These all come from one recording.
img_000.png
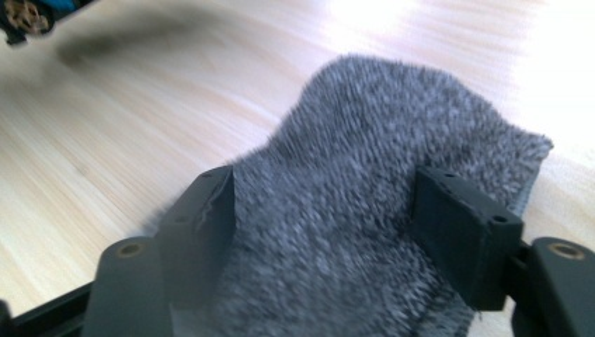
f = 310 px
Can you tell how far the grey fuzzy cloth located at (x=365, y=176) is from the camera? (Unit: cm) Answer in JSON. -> {"value_cm": 12.3}
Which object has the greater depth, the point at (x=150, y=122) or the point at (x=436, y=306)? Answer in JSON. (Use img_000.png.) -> {"value": "point at (x=150, y=122)"}
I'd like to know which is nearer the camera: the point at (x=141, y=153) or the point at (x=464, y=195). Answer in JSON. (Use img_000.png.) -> {"value": "point at (x=464, y=195)"}
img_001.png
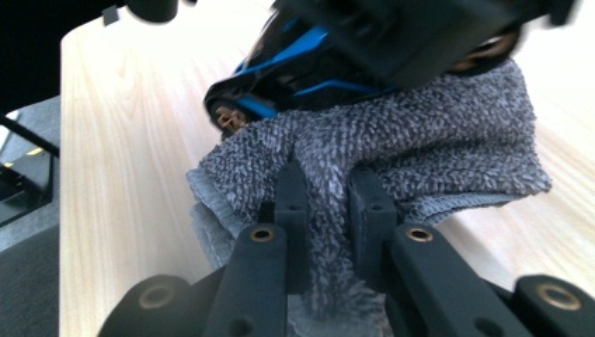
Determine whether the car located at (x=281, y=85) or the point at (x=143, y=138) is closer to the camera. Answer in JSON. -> {"value": "car located at (x=281, y=85)"}
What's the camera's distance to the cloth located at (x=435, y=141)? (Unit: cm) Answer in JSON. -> {"value_cm": 8.9}
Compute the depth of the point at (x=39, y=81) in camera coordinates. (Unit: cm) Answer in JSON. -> {"value_cm": 117.5}
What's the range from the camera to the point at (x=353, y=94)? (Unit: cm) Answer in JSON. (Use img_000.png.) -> {"value_cm": 15.5}
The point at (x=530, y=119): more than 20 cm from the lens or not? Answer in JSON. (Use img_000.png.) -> {"value": false}
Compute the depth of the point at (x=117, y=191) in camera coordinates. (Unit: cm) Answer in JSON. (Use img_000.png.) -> {"value_cm": 14.1}
